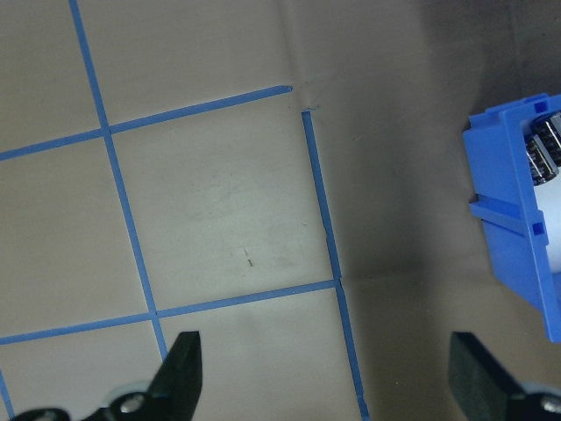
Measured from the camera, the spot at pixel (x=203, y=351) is 52.9 centimetres away.
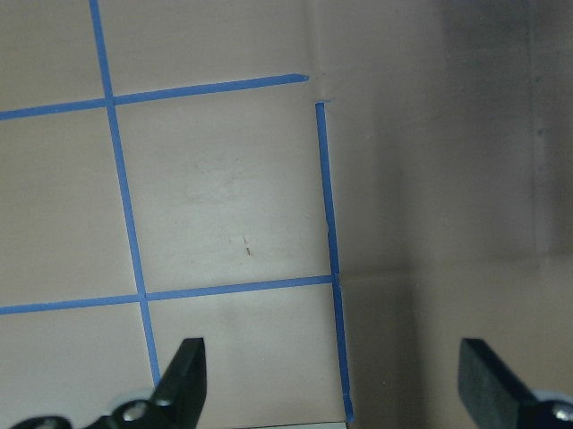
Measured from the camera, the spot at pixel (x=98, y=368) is 53.7 centimetres away.
